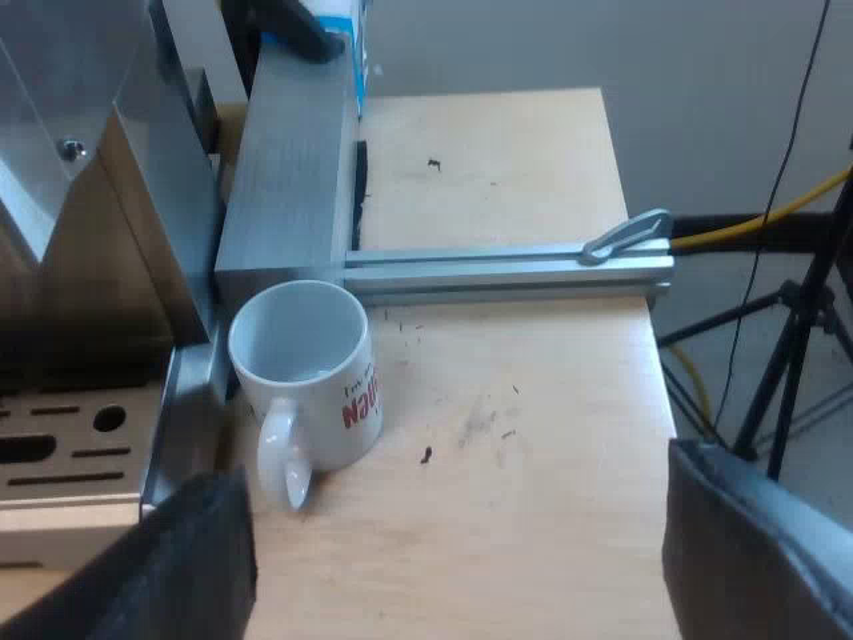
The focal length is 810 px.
1. Taking image rows numbered from the top, is the row of the handle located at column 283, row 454 minus the row of the white mug positive or negative?
1: negative
2: positive
2
2. Turning the camera which way, right or left, would succeed in moving the handle toward the centre of the frame?
1: left
2: right
1
3. Is the handle closer to the right or left edge of the photo?
1: left
2: right
1
